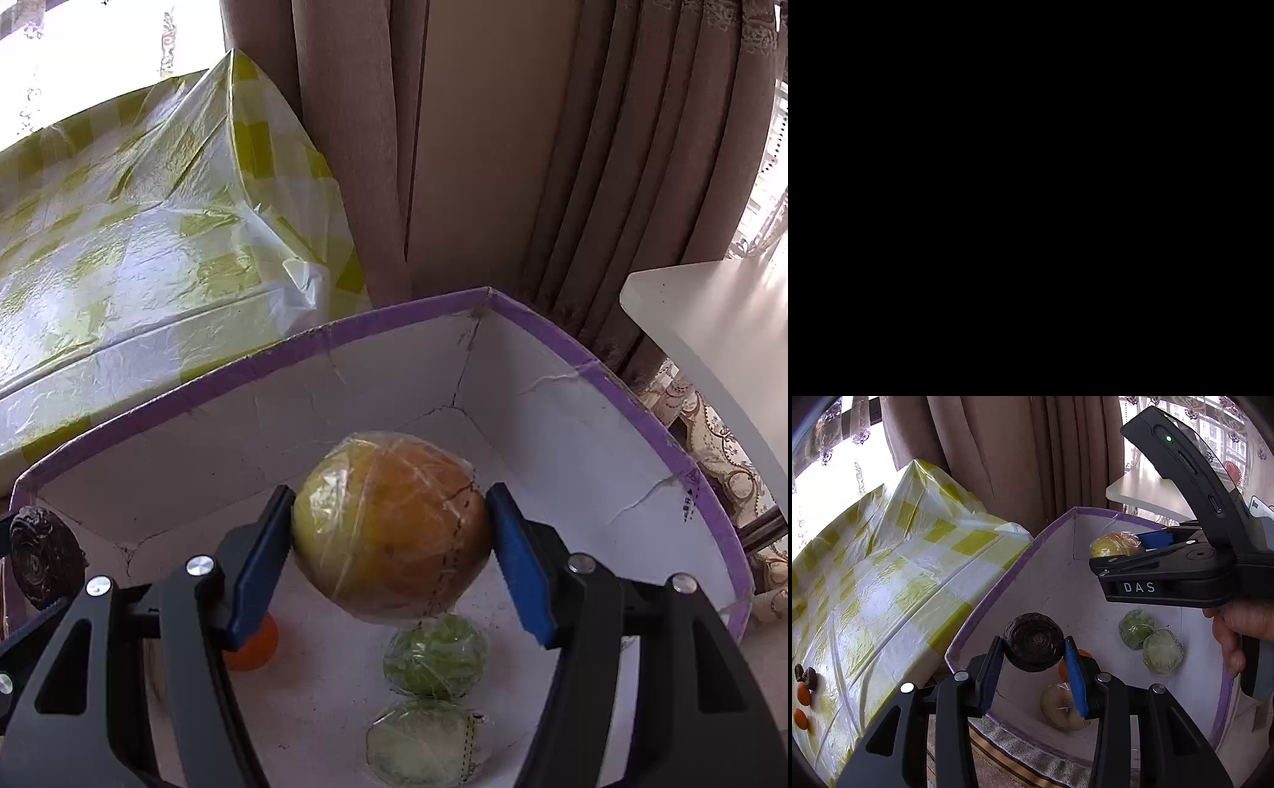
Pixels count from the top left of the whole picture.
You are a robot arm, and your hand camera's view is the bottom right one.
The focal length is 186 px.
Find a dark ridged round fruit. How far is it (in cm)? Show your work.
Position in the image: (1033, 641)
Edges: (1028, 612), (1038, 672)
Span in pixels = √((1038 - 1028)² + (672 - 612)²) = 61 px
Actual span ≈ 3.9 cm
Distance from the camera = focal length · actual span / span in pixels = 186 · 3.9 / 61 = 11.9 cm
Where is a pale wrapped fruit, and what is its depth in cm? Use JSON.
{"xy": [1060, 707], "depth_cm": 17.5}
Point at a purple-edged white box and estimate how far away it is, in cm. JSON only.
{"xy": [1003, 583], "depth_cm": 18.9}
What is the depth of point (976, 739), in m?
0.105
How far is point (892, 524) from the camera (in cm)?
31.0
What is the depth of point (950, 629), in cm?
16.0
